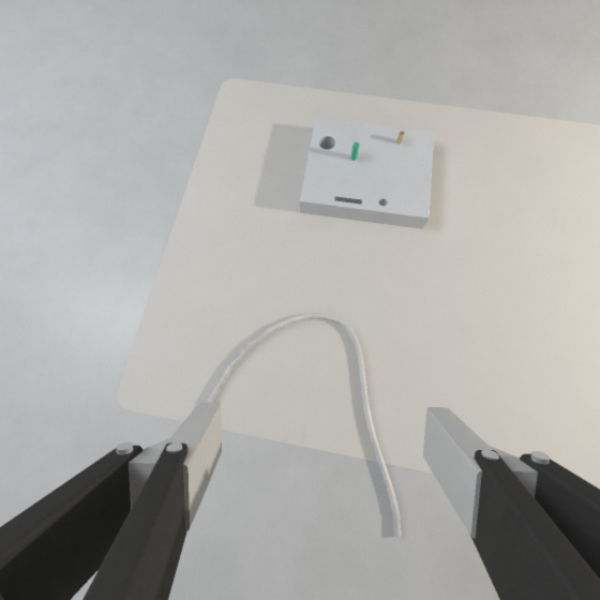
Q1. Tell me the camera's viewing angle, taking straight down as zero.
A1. ~18 degrees

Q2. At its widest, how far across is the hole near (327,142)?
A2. ~1.9 centimeters

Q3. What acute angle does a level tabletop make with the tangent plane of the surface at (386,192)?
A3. ~0 degrees

